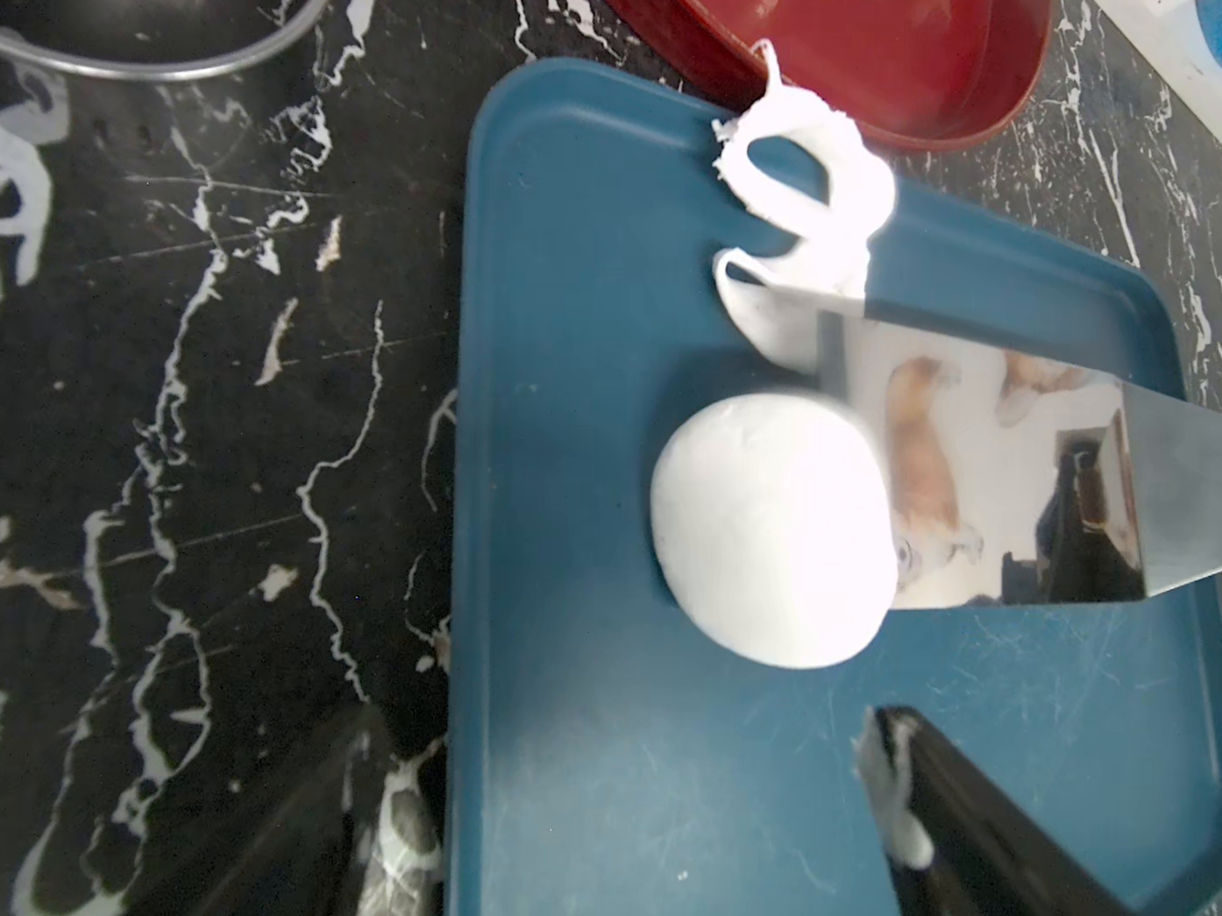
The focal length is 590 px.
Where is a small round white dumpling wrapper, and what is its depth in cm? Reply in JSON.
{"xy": [770, 500], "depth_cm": 14.4}
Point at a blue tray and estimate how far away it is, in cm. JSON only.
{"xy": [659, 810], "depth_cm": 14.6}
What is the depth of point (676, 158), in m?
0.180
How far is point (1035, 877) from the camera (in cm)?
6.5
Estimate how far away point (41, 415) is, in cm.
10.5
